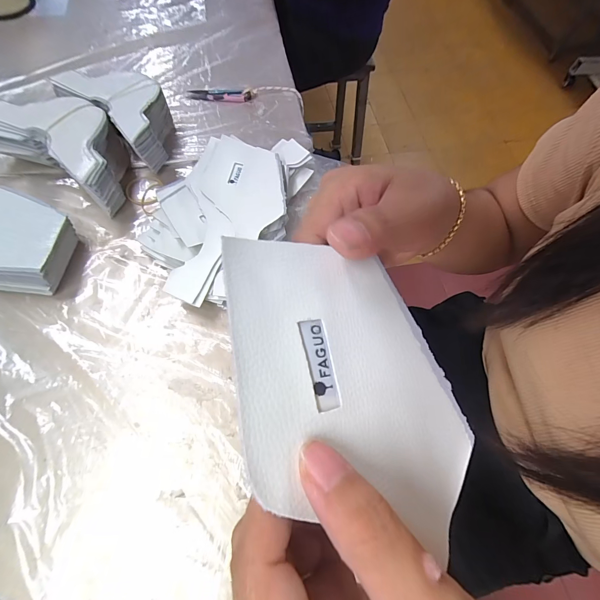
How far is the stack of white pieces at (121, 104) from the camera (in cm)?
44.7
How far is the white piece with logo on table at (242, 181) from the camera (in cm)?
39.5
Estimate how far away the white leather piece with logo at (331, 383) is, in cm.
13.0
